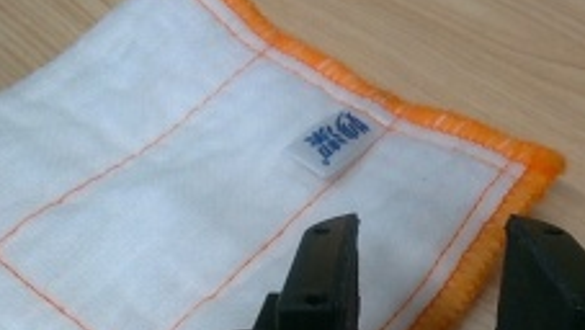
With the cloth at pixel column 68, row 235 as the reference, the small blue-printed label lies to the right in the picture.
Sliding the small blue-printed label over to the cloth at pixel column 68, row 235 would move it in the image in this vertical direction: down.
